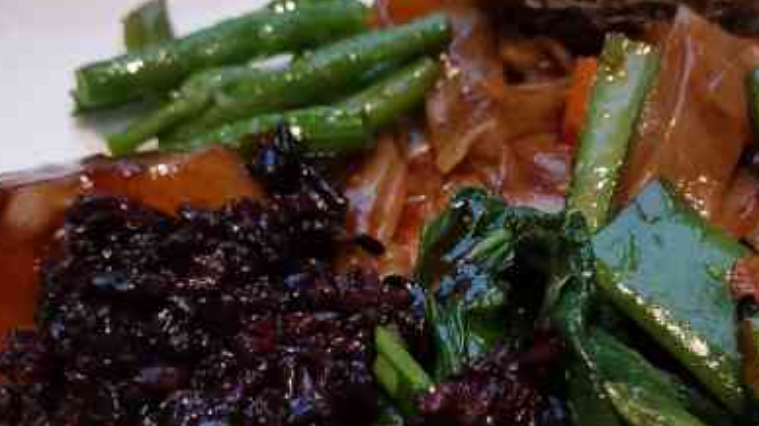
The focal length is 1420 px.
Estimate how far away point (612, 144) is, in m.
0.23
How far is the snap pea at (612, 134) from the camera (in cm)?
23.4
